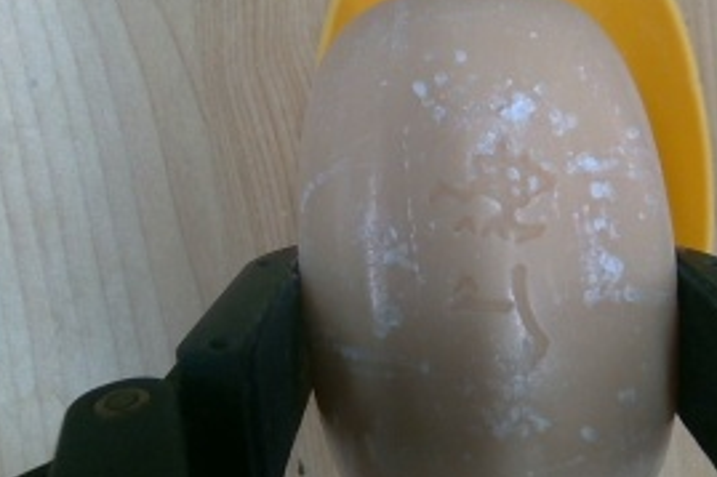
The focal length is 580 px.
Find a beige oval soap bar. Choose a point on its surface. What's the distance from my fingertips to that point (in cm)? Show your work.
Where the fingertips would meet: at (484, 291), depth ≈ 11.2 cm
Beige oval soap bar: at (489, 251), depth ≈ 7.2 cm
Forward = object depth − fingertip depth = 7.2 − 11.2 = -4.0 cm
Right of the fingertips ≈ -0.3 cm
Down from the fingertips ≈ -0.7 cm
Straight-line distance = √(forward² + right² + down²) = √((-4.0)² + (-0.3)² + (-0.7)²) = 4.1 cm
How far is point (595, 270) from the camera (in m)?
0.075
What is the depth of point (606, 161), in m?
0.077
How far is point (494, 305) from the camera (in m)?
0.072
